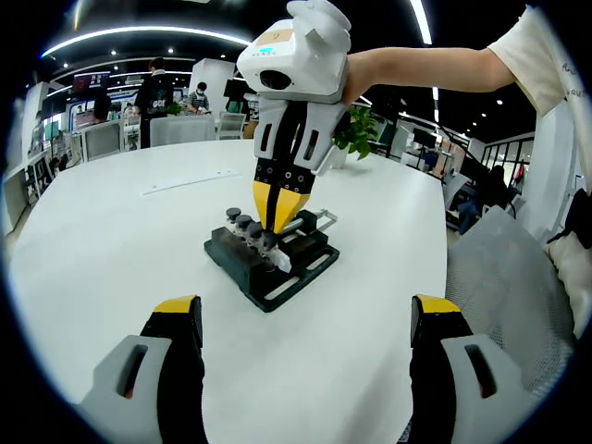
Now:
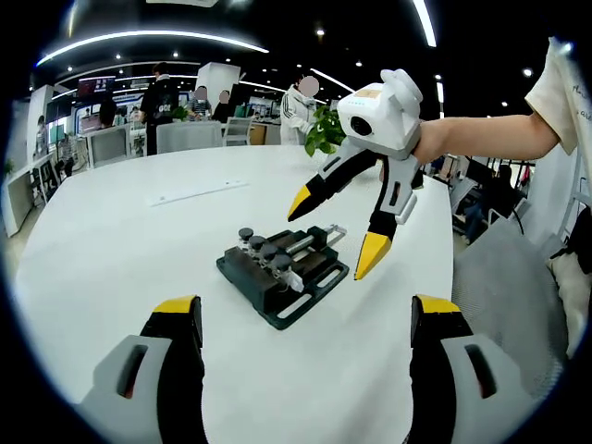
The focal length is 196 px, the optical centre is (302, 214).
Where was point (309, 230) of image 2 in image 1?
[298, 214]
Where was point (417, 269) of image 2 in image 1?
[410, 256]
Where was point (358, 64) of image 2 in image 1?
hidden
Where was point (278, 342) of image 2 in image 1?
[268, 326]
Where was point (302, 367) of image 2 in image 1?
[291, 352]
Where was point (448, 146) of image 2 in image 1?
moved
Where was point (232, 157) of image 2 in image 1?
[225, 150]
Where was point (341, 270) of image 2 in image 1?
[331, 254]
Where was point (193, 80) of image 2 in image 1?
[188, 77]
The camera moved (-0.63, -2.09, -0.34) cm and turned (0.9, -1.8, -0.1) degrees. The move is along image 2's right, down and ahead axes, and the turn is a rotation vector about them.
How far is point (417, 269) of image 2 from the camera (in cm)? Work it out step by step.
Same point in image 1: (410, 256)
Lens distortion: too large to triangulate
Depth ≈ 31.6 cm
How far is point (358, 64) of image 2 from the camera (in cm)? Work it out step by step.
Same point in image 1: hidden, so can't triangulate
Depth ≈ 341.1 cm
